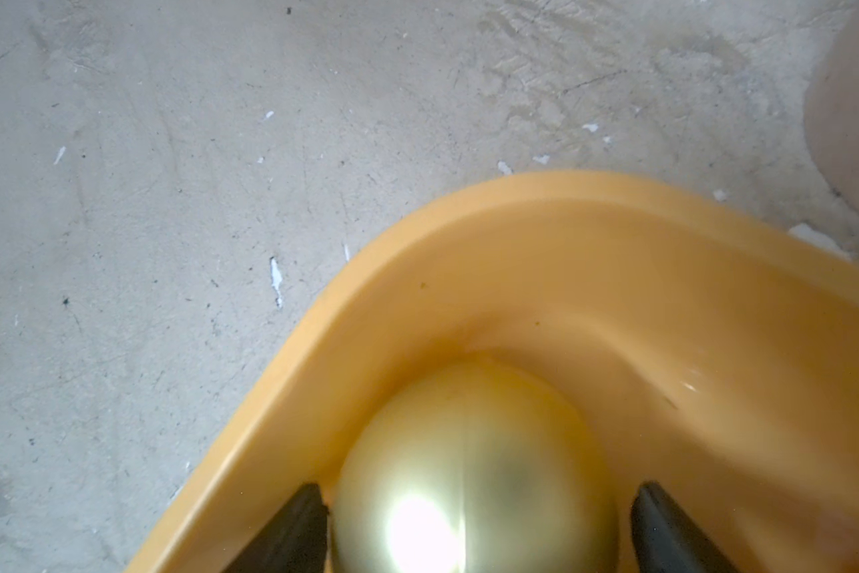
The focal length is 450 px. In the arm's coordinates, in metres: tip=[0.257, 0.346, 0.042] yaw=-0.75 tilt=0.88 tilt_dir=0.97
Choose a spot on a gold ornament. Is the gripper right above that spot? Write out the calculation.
Gold ornament: at (474, 547)
Spot straight below the gripper: (479, 510)
Error right in the picture ≈ 0.003 m
Error up in the picture ≈ -0.004 m
Picture right, in the arm's axes = (cos(yaw), sin(yaw)) = (cos(-0.75), sin(-0.75)) = (0.732, -0.682)
Picture up, in the arm's axes = (-sin(yaw), cos(yaw)) = (0.682, 0.732)
Move = error right × picture right + error up × picture up = 0.003 × (0.732, -0.682) + (-0.004) × (0.682, 0.732) = (-0.001, -0.005) m
Goal = tip + move = (0.257, 0.346) + (-0.001, -0.005) = (0.256, 0.341) m
Distance to move = √((-0.001)² + (-0.005)²) = 0.005 m
Lined up (within 0.02 m)? 0.005 < 0.02, so yes
